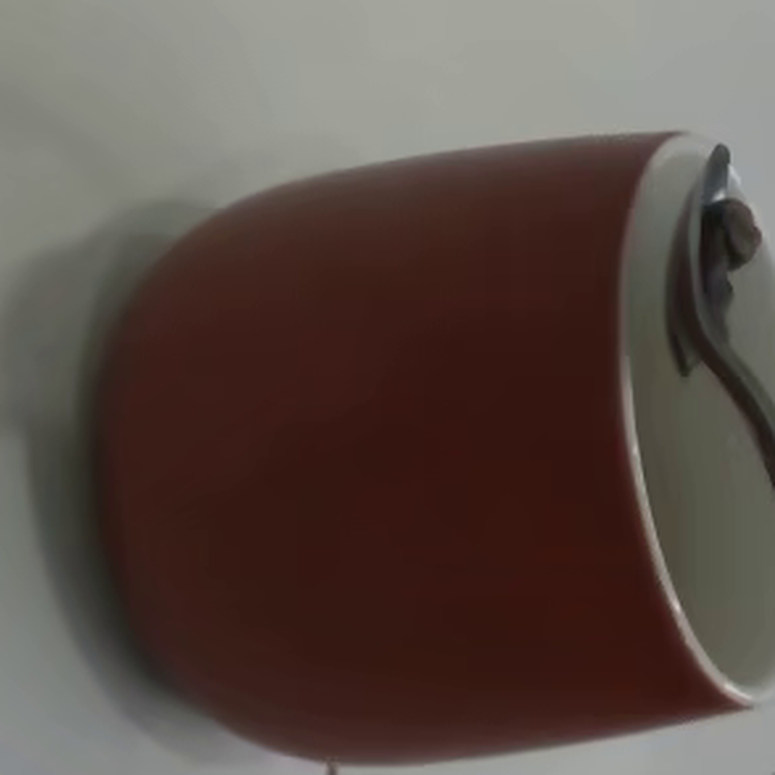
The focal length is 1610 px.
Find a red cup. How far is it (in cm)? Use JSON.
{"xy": [430, 515], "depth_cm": 19.9}
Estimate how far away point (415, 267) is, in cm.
20.7
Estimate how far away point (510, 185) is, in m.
0.212
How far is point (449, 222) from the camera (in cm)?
21.0
